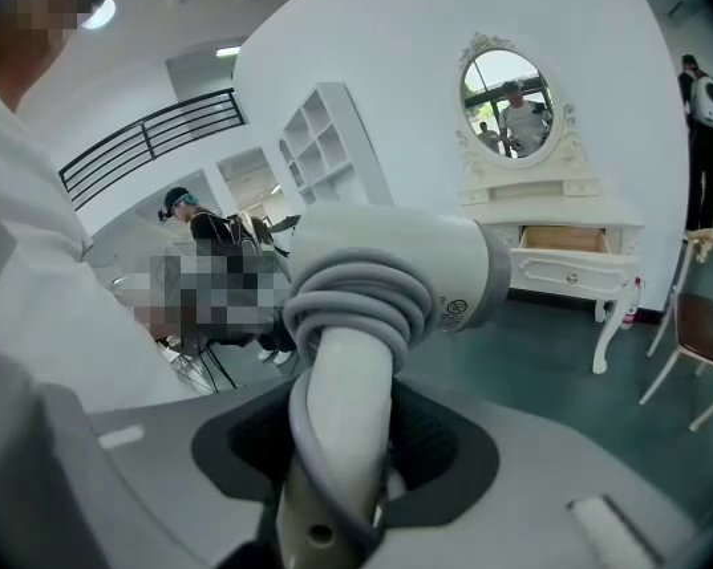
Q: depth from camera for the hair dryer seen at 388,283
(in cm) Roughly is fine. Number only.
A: 10
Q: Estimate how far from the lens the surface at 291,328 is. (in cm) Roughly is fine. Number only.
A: 10
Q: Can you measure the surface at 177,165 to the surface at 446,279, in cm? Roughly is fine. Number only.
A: 361
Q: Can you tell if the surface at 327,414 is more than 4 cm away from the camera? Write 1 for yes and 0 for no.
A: 1
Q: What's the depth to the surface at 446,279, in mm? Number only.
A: 110
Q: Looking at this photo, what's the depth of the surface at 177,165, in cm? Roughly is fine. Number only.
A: 199
